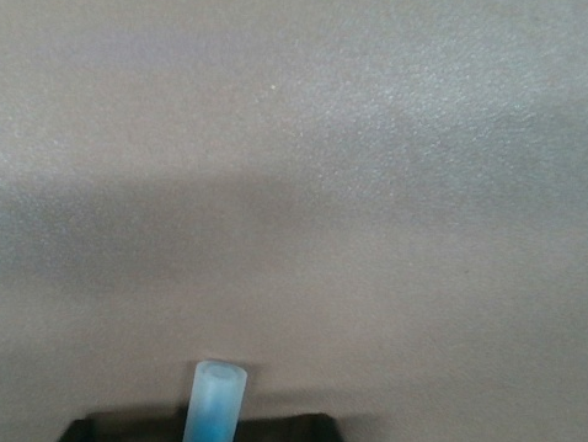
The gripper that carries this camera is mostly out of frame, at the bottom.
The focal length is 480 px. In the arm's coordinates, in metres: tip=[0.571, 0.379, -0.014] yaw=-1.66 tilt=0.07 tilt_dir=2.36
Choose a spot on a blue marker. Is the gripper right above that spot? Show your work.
Blue marker: pixel (220, 382)
Going straight down, the gripper lands at: (204, 435)
Gap right in the picture ≈ 0.008 m
Gap up in the picture ≈ 0.028 m
Picture right, in the arm's axes = (cos(yaw), sin(yaw)) = (cos(-1.66), sin(-1.66)) = (-0.089, -0.996)
Picture up, in the arm's axes = (-sin(yaw), cos(yaw)) = (0.996, -0.089)
Move = gap right * picture right + gap up * picture up = 0.008 * (-0.089, -0.996) + 0.028 * (0.996, -0.089) = (0.027, -0.010) m
New position = tip + move = (0.571, 0.379) + (0.027, -0.010) = (0.598, 0.369) m
Length of the move = sqrt(0.027^2 + (-0.010)^2) = 0.029 m
Lined up (within 0.02 m)? 0.029 >= 0.02, so no
